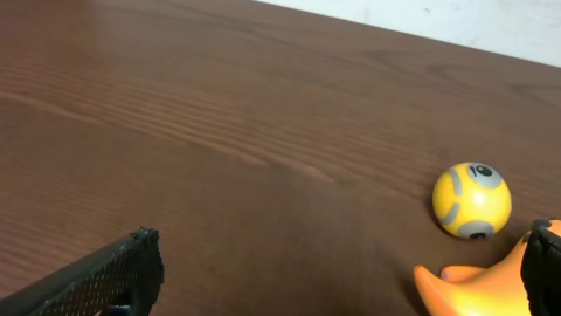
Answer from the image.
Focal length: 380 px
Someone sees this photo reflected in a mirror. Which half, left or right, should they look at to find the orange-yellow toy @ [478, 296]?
left
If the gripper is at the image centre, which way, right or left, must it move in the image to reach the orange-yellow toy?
right
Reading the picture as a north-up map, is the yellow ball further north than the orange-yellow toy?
yes
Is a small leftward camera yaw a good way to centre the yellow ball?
no
